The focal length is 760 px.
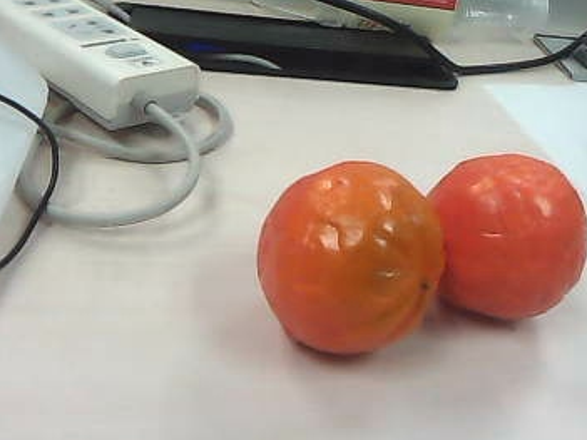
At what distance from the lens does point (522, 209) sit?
12.24 inches

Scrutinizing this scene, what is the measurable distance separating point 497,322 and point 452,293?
0.04 m

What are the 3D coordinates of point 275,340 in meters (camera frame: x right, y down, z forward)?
(-0.008, 0.051, 0.327)

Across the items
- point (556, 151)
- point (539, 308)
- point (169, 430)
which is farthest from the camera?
point (556, 151)

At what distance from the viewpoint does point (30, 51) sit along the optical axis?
0.46 metres

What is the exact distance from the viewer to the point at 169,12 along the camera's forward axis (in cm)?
60.2

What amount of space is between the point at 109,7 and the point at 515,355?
16.29 inches

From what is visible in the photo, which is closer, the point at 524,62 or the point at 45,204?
the point at 45,204

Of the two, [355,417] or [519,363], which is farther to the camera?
[519,363]

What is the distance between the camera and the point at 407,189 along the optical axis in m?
0.30

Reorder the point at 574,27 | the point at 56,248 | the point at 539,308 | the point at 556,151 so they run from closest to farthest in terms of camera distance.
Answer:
the point at 539,308
the point at 56,248
the point at 556,151
the point at 574,27

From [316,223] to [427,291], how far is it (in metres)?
0.05

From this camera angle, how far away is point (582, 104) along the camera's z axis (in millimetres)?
574

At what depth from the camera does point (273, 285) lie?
29.9 centimetres

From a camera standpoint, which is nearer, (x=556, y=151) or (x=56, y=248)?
(x=56, y=248)

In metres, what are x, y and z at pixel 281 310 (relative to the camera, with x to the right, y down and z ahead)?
(-0.004, 0.035, 0.301)

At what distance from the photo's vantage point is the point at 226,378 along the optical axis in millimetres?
308

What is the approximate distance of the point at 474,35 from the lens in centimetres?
65.7

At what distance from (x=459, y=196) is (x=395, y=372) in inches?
3.10

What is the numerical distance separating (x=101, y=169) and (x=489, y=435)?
0.793 ft

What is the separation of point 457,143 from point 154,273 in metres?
0.24

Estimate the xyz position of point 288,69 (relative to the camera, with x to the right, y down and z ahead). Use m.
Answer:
(-0.004, -0.110, 0.549)

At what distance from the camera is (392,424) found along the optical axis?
0.30 metres
